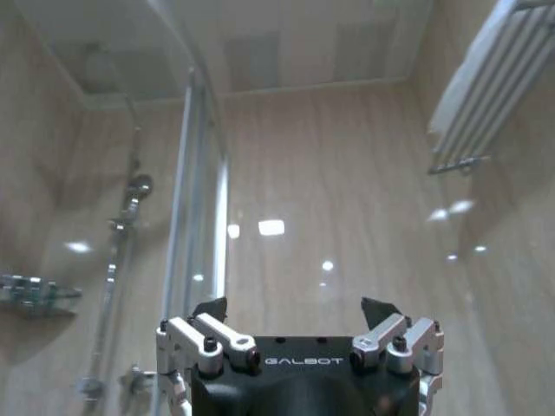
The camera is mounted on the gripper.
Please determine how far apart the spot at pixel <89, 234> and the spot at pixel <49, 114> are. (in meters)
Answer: The distance is about 0.511 meters.
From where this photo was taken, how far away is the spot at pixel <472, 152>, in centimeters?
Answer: Roughly 106.9 centimeters from the viewpoint.
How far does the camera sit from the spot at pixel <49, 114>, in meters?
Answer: Depth: 1.442 meters.
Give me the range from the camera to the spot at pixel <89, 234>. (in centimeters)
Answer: The camera is 141.3 centimeters from the spot at pixel <89, 234>.
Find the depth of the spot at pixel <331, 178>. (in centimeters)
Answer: The camera is 148.9 centimeters from the spot at pixel <331, 178>.
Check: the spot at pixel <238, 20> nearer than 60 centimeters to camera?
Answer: Nope.
